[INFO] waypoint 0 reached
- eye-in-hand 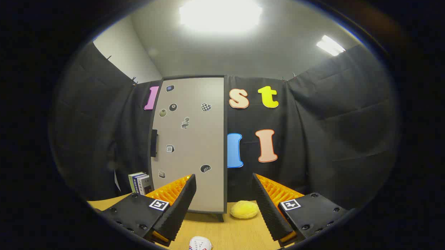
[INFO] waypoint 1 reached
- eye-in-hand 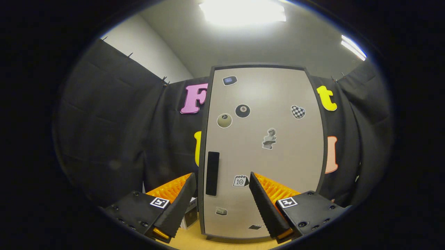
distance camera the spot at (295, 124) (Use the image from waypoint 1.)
around 27.2 cm
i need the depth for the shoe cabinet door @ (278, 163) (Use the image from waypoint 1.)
around 26.0 cm
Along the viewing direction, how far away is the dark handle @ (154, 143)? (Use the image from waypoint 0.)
around 46.7 cm
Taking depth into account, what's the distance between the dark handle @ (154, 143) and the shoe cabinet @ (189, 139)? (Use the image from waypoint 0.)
around 17.2 cm
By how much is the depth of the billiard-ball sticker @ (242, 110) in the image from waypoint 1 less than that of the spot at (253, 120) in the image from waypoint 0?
69.8 cm
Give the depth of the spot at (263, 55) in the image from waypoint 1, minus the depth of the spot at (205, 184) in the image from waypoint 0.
124.8 cm
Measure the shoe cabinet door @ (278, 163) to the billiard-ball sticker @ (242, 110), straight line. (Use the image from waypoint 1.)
around 19.2 cm
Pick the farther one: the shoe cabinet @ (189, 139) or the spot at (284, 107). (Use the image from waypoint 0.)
the spot at (284, 107)
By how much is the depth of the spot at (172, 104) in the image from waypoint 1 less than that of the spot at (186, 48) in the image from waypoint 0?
86.4 cm
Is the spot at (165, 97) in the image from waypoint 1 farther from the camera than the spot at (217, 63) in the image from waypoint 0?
no
